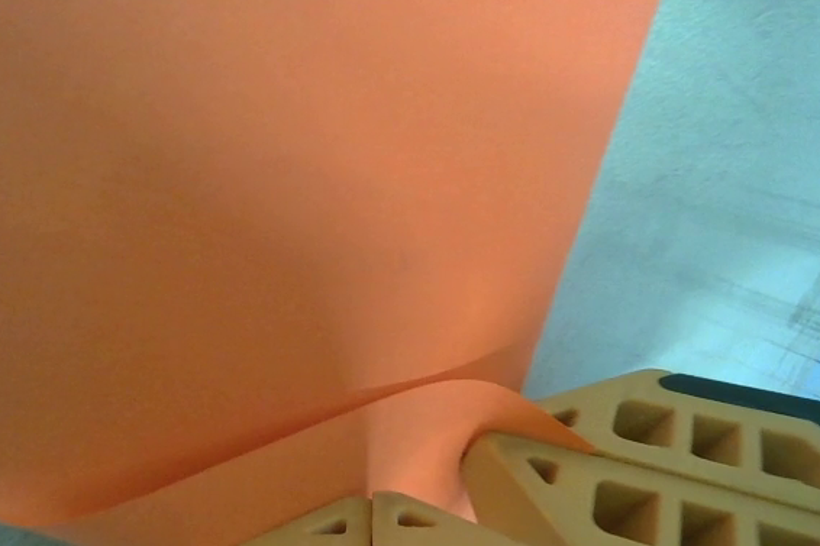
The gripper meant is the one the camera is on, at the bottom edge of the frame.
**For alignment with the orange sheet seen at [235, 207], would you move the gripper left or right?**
Left, that's it.

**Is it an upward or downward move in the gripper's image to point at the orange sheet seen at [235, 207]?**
Go up.

